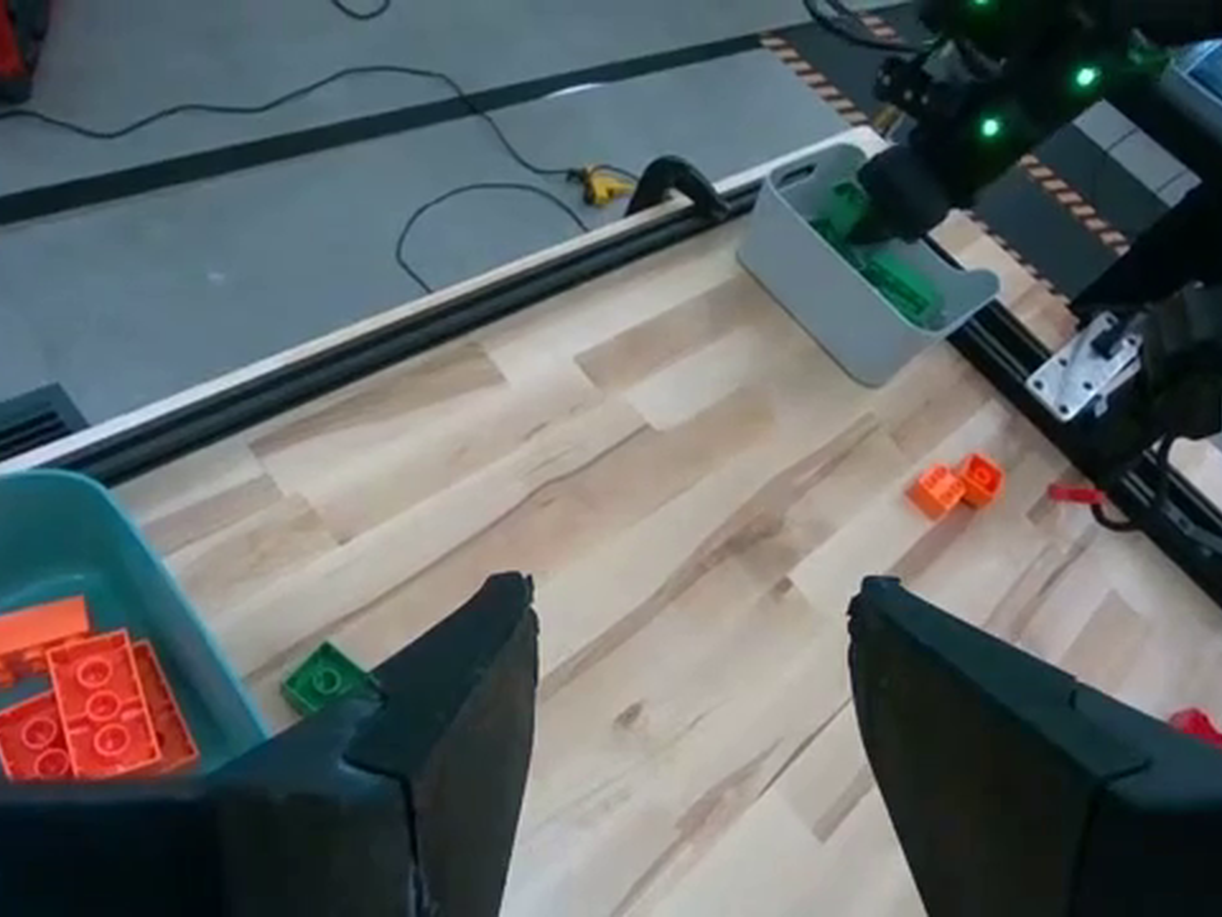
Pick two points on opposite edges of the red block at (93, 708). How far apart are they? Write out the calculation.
Real size: about 3.4 cm
Edges: (61, 717), (140, 697)
Size in the image = sqrt((140 - 61)^2 + (717 - 697)^2) = 81 px
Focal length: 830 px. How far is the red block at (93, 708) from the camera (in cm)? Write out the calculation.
Distance = focal length * real size / size in the image = 830 * 3.4 / 81 = 34.8 cm
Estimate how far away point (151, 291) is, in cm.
148.6
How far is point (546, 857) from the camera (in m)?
0.428
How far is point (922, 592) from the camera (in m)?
0.598
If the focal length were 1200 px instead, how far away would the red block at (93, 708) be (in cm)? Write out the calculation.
Distance = focal length * real size / size in the image = 1200 * 3.4 / 81 = 50.4 cm
